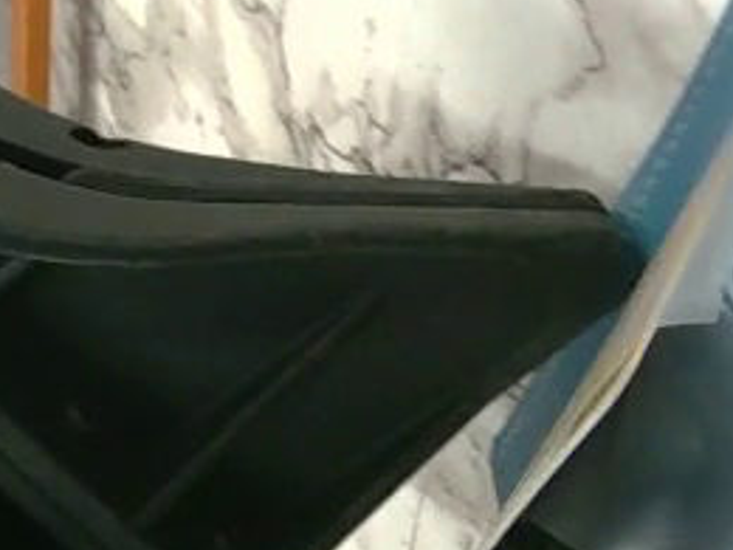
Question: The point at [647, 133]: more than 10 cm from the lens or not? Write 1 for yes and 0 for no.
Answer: 1

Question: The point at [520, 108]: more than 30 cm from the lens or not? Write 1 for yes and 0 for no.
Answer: 0

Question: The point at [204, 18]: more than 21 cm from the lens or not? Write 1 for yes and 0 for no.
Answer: 1

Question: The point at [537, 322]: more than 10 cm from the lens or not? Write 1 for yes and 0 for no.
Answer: 1

